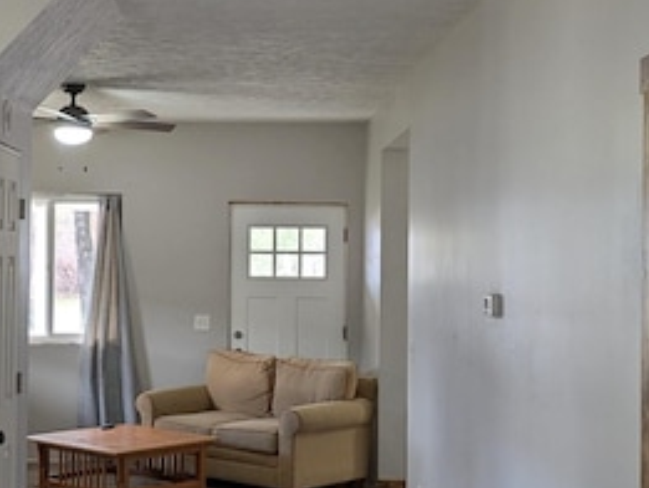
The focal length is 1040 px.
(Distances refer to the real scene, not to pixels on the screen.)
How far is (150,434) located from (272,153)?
8.11 feet

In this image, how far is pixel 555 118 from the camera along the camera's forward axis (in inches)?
124

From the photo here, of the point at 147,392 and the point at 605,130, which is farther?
the point at 147,392

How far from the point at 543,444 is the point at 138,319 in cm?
533

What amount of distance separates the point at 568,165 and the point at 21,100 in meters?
2.25

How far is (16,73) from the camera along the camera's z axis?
12.6ft

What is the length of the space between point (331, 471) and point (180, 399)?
130 cm

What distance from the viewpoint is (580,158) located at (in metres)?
2.92

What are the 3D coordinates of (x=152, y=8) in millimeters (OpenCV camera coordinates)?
(-706, -961, 4239)

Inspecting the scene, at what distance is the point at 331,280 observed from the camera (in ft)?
26.8

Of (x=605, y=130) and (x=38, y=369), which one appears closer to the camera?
(x=605, y=130)

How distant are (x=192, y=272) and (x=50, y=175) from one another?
135 cm

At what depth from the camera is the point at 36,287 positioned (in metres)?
8.09

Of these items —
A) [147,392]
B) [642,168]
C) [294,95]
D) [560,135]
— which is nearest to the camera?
[642,168]

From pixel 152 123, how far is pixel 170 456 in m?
2.28

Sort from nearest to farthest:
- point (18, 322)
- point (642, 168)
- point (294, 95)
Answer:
point (642, 168)
point (18, 322)
point (294, 95)

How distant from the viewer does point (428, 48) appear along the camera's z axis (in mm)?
5071

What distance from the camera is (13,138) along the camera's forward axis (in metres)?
4.11

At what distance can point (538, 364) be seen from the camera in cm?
327

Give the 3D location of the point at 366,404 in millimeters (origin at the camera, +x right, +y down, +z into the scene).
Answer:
(282, 1105, 7215)

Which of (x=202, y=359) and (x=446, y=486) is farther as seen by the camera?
(x=202, y=359)

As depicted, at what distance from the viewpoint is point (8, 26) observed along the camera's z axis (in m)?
3.54

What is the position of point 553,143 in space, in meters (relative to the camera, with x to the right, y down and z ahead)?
(0.67, -0.30, 3.17)
